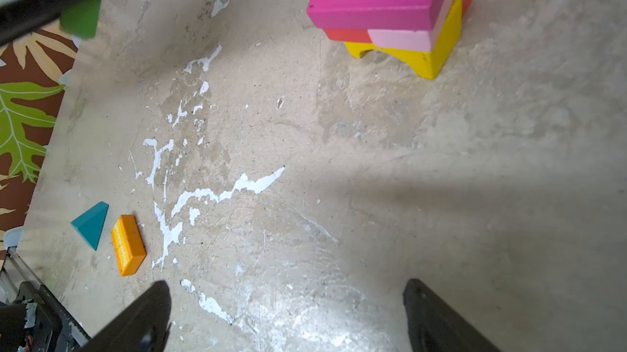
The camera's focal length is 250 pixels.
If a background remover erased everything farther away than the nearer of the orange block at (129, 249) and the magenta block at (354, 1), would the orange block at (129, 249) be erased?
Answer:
yes
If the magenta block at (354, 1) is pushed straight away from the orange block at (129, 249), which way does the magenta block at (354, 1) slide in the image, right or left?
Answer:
right
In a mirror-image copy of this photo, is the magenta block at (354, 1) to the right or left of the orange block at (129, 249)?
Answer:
left
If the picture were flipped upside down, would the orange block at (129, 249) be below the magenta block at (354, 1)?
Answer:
no
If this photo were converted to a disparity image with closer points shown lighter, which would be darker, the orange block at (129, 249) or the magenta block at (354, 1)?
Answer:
the orange block
